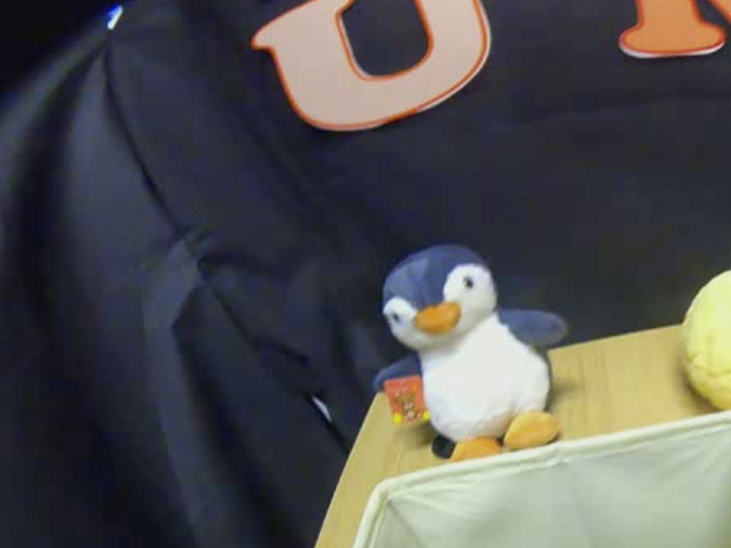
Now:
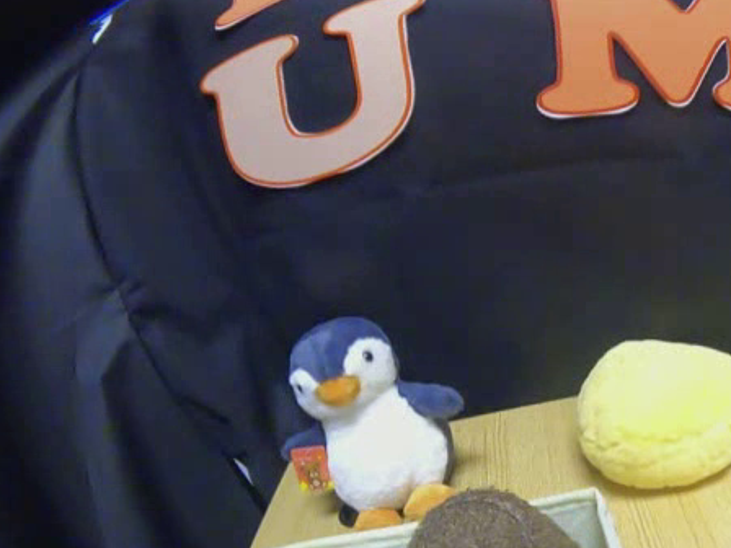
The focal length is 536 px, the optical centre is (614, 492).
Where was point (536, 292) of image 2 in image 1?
[629, 224]
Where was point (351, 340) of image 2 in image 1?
[450, 267]
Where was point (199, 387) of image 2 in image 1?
[275, 329]
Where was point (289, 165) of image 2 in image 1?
[360, 107]
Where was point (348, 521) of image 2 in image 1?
[443, 452]
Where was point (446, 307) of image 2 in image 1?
[535, 239]
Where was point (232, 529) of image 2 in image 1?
[313, 468]
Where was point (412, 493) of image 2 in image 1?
[512, 422]
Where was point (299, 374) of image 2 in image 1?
[395, 302]
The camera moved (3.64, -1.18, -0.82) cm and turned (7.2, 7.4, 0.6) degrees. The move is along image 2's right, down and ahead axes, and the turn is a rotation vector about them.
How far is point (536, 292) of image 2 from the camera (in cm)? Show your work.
In image 1: (629, 224)
Lens distortion: too large to triangulate
Depth by eye ≈ 64.7 cm
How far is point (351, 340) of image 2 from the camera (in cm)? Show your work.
In image 1: (450, 267)
Lens distortion: too large to triangulate
Depth by eye ≈ 40.6 cm
